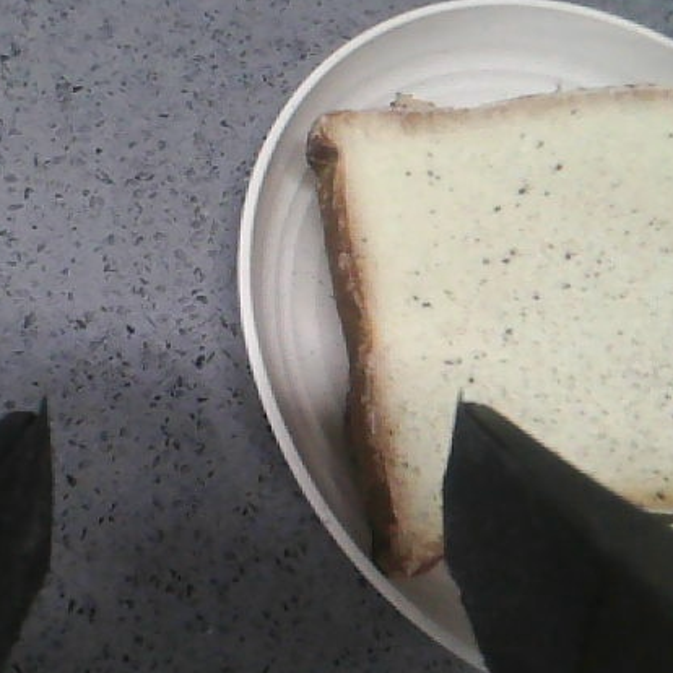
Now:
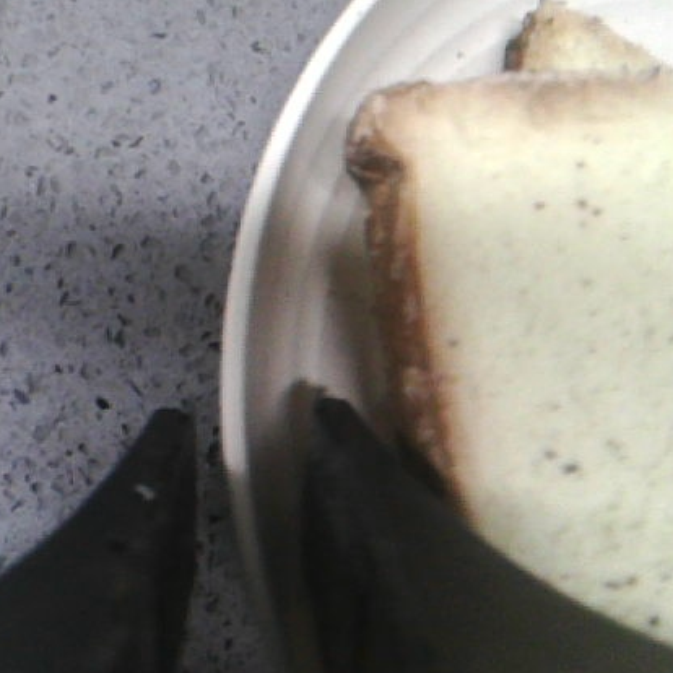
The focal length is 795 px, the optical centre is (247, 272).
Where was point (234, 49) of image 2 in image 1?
[210, 124]
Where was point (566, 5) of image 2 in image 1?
[412, 97]
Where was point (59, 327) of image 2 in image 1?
[104, 284]
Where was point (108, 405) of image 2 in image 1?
[134, 330]
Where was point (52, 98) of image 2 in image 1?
[99, 150]
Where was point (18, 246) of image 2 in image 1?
[79, 236]
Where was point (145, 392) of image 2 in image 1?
[157, 324]
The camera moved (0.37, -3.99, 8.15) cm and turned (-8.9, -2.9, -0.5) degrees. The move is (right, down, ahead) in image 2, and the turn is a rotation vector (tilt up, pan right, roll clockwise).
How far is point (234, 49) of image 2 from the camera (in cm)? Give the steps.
Same point in image 1: (210, 124)
Lens distortion: small
With the camera's turn undone = (210, 124) rotated by (8.9, 2.9, 0.5) degrees = (252, -9)
Parallax in y = -9 - 49 = -58 px
Pixels from centre = -9 - 272 = -281 px
Depth = (focal length * move down - pixels from centre * move ahead) / parallax = (795 * (-3.99) - (-281) * 8.15) / (-58) = (-3172.05 - (-2290.15)) / (-58) = -881.9 / (-58) = 15.2 cm
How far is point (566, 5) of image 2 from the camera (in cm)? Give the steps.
Same point in image 1: (412, 97)
Lens distortion: small
With the camera's turn undone = (412, 97) rotated by (8.9, 2.9, 0.5) degrees = (466, -40)
Parallax in x = 466 - 566 = -100 px
Pixels from centre = 466 - 247 = 219 px
Depth = (focal length * move right - pixels from centre * move ahead) / parallax = (795 * 0.37 - 219 * 8.15) / (-100) = (294.15 - 1784.85) / (-100) = -1490.7 / (-100) = 14.9 cm
